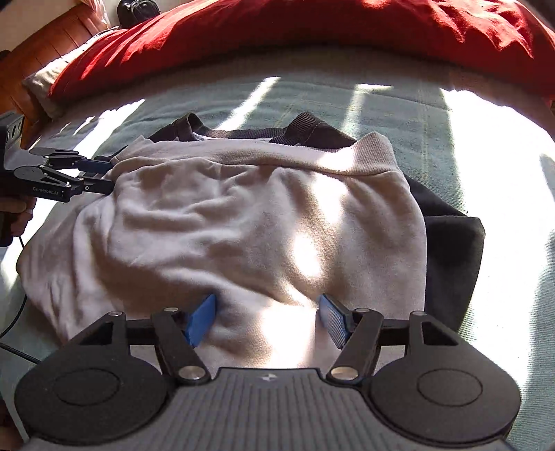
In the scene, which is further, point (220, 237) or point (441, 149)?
point (441, 149)

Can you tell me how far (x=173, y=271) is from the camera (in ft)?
0.53

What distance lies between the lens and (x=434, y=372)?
0.05 metres

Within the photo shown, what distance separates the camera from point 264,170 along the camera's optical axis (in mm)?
200

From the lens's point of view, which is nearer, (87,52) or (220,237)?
(220,237)

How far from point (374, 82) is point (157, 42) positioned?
0.52m

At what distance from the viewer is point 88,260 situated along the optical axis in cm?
20.0

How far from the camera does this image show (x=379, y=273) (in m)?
0.15

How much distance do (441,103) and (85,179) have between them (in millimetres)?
443

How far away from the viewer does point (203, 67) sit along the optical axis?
452mm

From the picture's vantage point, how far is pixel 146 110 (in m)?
0.41

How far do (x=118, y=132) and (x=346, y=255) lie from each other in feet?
1.50

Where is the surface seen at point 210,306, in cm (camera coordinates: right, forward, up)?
(-3.2, 13.5, -3.6)

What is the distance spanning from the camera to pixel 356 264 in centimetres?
15.5

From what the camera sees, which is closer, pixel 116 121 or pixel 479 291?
pixel 479 291

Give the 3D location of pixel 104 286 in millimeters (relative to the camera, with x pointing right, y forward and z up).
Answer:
(-139, 184, -40)

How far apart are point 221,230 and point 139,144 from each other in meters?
0.22
